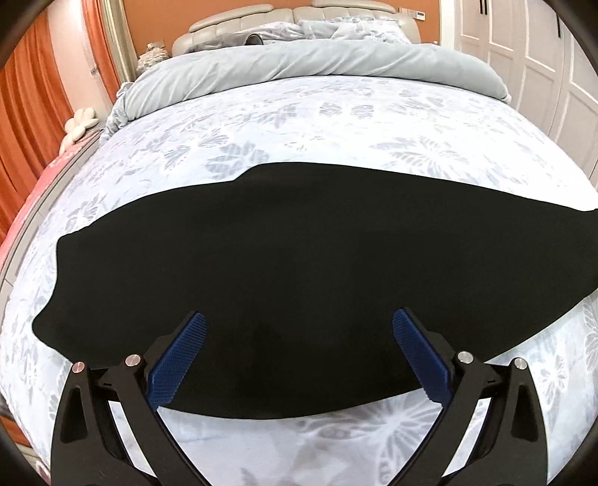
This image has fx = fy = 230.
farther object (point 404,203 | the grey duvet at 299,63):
grey duvet at 299,63
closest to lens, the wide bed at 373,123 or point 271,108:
wide bed at 373,123
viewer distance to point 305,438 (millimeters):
103
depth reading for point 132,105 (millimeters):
655
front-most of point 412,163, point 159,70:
point 412,163
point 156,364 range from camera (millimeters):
63
